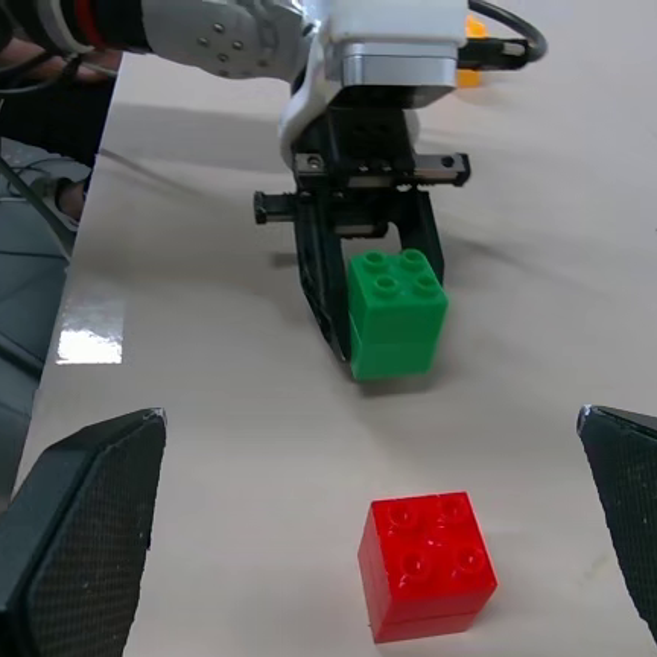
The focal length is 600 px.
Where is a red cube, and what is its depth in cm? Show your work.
Pixel: (423, 558)
Endpoints: (418, 498), (436, 634)
Span in the image = sqrt((436 - 418)^2 + (634 - 498)^2) = 137 px
Actual span ≈ 4.2 cm
Depth = focal length * actual span / span in the image = 600 * 4.2 / 137 = 18.4 cm
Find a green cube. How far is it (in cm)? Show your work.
Pixel: (396, 297)
Endpoints: (396, 256), (401, 376)
Span in the image = sqrt((401 - 396)^2 + (376 - 256)^2) = 120 px
Actual span ≈ 4.7 cm
Depth = focal length * actual span / span in the image = 600 * 4.7 / 120 = 23.5 cm
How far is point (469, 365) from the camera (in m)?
0.26
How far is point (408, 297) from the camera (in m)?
0.22
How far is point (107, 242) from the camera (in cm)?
30.7
